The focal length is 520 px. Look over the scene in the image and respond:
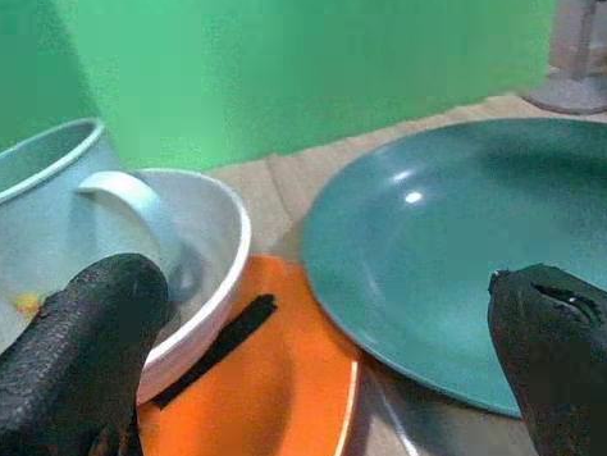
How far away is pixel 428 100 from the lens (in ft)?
1.42

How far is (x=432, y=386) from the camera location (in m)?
0.20

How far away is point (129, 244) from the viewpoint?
0.22 metres

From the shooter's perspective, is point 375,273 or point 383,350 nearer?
point 383,350

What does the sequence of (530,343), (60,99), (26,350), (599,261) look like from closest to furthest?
(26,350) → (530,343) → (599,261) → (60,99)

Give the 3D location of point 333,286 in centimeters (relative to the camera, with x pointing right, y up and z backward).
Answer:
(1.5, -2.9, -25.9)

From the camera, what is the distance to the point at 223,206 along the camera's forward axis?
243 mm

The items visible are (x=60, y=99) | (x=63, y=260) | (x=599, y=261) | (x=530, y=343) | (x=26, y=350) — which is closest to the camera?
(x=26, y=350)

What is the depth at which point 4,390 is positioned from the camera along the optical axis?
6.0 centimetres

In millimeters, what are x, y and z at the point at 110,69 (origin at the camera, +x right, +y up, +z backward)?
(-132, 108, -359)

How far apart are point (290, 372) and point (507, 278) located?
0.520 ft

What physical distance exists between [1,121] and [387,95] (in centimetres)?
28.3

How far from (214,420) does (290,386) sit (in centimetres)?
3.6

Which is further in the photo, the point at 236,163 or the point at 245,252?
the point at 236,163

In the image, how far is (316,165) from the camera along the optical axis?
0.41m

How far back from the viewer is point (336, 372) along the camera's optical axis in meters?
0.23

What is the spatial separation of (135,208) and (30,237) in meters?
0.04

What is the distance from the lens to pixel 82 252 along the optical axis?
0.690ft

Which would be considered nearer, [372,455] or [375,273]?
[372,455]

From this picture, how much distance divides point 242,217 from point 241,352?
0.229 ft

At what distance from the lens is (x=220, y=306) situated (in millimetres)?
202

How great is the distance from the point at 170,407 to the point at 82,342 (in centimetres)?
18.1

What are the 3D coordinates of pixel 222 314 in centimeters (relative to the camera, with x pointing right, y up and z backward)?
(-3.3, -3.5, -20.9)
